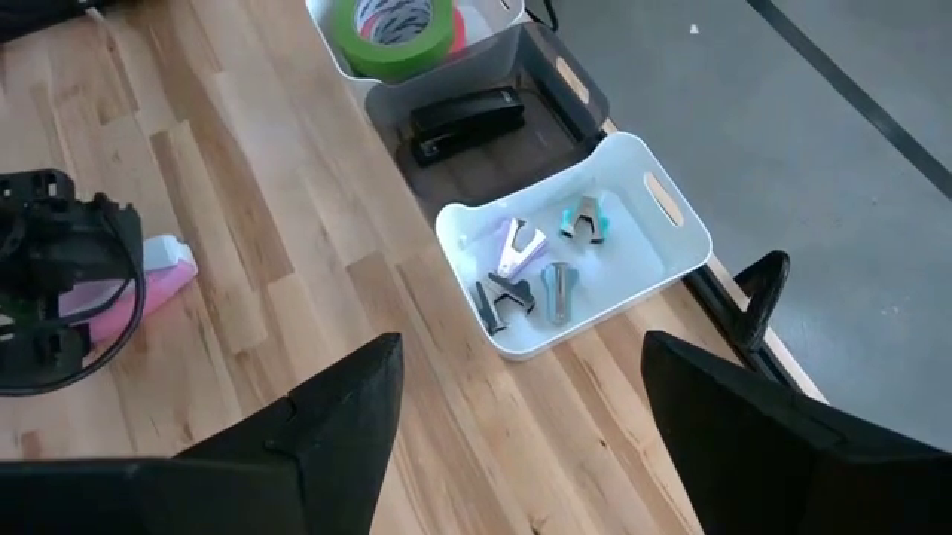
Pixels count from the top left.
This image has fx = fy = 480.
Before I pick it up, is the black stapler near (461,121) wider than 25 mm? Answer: Yep.
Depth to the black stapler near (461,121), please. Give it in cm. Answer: 47.1 cm.
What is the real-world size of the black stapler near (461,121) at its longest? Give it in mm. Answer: 120 mm.
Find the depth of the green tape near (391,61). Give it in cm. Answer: 45.8 cm.
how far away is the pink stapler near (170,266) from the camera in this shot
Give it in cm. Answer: 43.6 cm.
